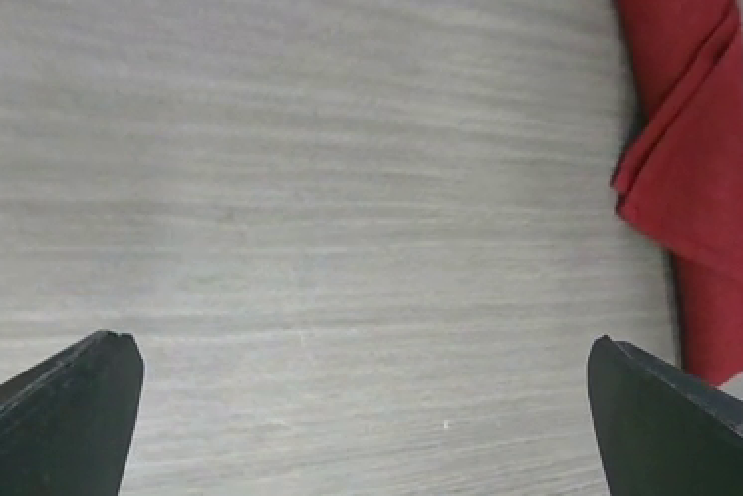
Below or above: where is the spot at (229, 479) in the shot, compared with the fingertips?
below

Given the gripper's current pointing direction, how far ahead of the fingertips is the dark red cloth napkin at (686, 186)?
23.0cm

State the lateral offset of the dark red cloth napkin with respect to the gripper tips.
17.9cm right

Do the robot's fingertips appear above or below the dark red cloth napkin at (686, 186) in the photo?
below

